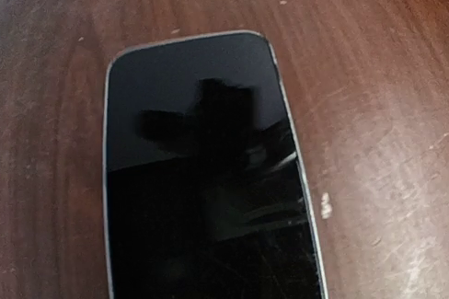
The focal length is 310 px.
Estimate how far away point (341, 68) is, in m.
0.120
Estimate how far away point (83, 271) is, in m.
0.115
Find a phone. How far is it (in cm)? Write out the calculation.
Location: (214, 220)
Edges: (104, 234), (311, 208)
Size in the image = √((311 - 104)² + (234 - 208)²) = 209 px
Real size ≈ 8.0 cm
Depth = focal length × real size / size in the image = 310 × 8.0 / 209 = 11.9 cm
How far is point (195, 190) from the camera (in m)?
0.115
